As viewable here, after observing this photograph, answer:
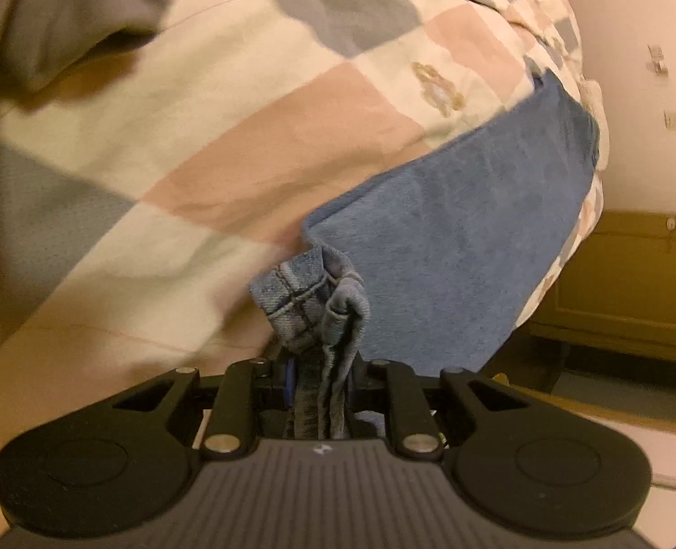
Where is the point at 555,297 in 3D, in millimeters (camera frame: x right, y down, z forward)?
(1375, 153, 1807)

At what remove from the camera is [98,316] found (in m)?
0.108

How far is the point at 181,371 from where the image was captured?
91 millimetres

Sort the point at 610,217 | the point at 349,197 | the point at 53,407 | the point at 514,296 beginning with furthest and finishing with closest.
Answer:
the point at 610,217
the point at 514,296
the point at 349,197
the point at 53,407

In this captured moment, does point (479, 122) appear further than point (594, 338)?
No

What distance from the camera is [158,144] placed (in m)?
0.110

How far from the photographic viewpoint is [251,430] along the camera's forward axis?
66 millimetres

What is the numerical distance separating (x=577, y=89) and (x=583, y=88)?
0.278 feet

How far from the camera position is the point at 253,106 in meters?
0.131

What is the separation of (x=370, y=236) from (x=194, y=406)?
136 mm

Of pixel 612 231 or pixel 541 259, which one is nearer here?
pixel 541 259

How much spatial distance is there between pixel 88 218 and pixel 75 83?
0.052 metres

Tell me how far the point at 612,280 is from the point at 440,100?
76.06 inches

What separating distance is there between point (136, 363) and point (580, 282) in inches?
84.97

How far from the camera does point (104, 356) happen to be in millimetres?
111

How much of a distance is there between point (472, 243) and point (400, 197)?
0.098 m

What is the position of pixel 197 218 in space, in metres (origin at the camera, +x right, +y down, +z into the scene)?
(-0.059, -0.024, 0.131)

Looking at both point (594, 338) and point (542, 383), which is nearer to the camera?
point (594, 338)

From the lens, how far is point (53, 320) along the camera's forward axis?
9.4 cm

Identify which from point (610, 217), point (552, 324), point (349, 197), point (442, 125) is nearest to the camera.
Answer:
point (349, 197)

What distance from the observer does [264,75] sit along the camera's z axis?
5.16 inches

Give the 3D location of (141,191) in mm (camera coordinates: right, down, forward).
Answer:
(-75, -32, 111)

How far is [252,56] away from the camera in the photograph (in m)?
0.125
